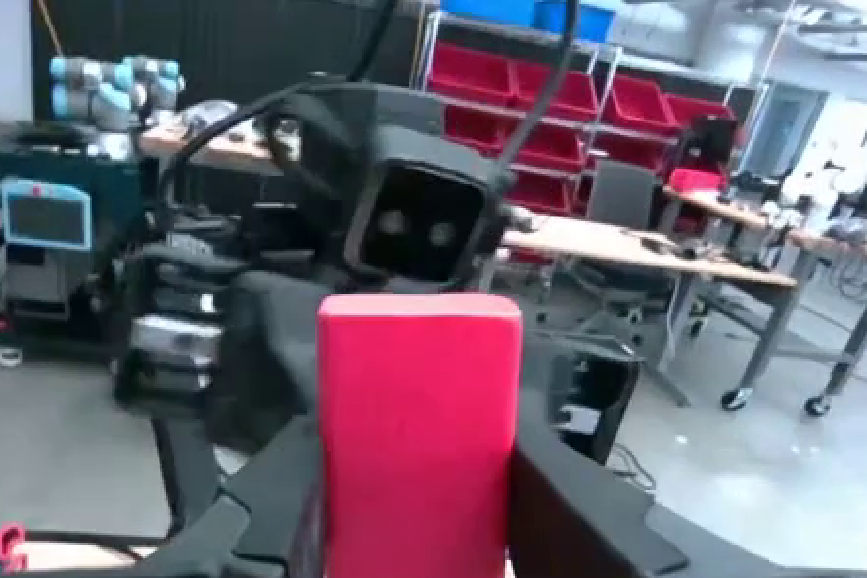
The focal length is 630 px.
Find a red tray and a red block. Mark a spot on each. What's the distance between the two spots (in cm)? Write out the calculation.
Red tray: at (468, 77), depth ≈ 416.8 cm
Red block: at (415, 351), depth ≈ 9.2 cm
Gap across the image ≈ 184.8 cm
Depth gap = 416.8 - 9.2 = 407.6 cm
Distance = sqrt(gap across the image^2 + depth gap^2) = sqrt(184.8^2 + 407.6^2) = 447.5 cm
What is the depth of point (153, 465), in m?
2.17
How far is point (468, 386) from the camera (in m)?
0.09
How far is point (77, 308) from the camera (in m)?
2.65
